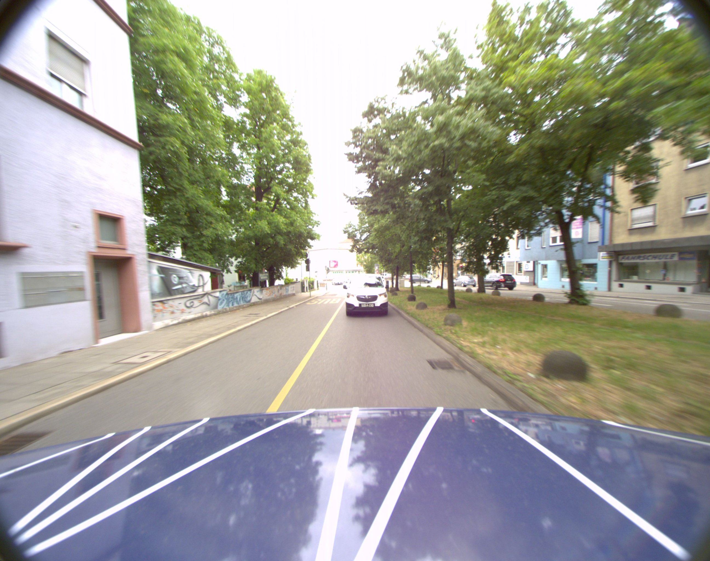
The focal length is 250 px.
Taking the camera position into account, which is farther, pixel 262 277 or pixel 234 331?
pixel 262 277

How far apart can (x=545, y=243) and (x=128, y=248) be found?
30945 mm

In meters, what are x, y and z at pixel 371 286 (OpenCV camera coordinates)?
(0.68, 0.15, 11.29)

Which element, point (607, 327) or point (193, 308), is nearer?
point (607, 327)

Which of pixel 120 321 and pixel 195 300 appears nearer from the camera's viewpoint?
pixel 120 321

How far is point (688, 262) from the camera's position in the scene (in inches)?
576

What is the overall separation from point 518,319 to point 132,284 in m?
11.1

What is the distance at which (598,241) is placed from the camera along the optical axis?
62.7ft

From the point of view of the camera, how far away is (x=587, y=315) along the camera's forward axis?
7194 millimetres

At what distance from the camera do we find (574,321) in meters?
6.85

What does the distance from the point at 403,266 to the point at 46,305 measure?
2233cm

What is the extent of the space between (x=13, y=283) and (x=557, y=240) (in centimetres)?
3088

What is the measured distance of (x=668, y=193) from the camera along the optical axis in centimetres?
1477

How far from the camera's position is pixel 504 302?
11193mm

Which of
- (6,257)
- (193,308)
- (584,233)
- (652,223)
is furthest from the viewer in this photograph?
(584,233)

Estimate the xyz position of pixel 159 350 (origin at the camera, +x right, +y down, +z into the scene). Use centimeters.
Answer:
(-486, 167, 616)

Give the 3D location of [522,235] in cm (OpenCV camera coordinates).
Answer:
(674, -192, 1011)

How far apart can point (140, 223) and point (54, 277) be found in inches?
107

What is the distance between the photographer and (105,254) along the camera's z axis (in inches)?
255

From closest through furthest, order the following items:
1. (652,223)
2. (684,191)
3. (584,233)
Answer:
1. (684,191)
2. (652,223)
3. (584,233)

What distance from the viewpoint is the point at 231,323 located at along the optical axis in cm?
984

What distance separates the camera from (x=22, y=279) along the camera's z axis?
16.0 feet

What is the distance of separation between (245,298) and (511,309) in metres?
13.4
